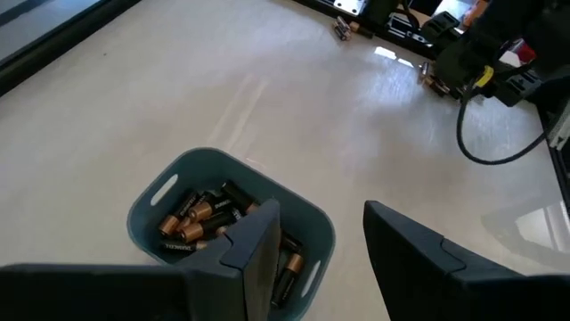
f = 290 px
Let me know the depth of the surface at column 80, row 234.
Answer: around 25.3 centimeters
Give the depth of the surface at column 243, row 36 relative to the camera.
Answer: around 45.5 centimeters
Estimate the true distance between the surface at column 176, row 174 and the surface at column 80, row 234.
Answer: around 10.1 centimeters
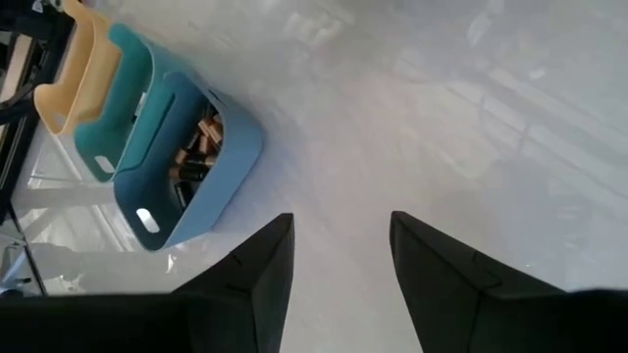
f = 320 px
Let me know the depth of the surface at column 570, row 191.
Answer: around 18.3 centimeters
Give the depth of the surface at column 605, row 265 relative to the camera.
Answer: around 17.5 centimeters
Estimate the true distance between the surface at column 72, row 63 and the surface at column 605, row 265.
Answer: around 57.0 centimeters
